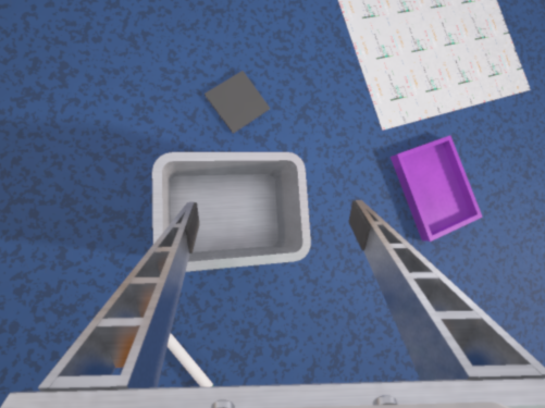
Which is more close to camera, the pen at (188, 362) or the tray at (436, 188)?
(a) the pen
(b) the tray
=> a
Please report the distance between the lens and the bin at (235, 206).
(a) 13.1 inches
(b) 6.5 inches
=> a
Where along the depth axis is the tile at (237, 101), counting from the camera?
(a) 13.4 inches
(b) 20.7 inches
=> a
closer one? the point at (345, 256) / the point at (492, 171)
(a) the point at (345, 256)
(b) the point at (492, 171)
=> a
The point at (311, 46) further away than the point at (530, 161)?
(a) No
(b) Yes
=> a
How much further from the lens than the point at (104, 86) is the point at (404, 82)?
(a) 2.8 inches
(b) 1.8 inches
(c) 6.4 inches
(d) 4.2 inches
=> d
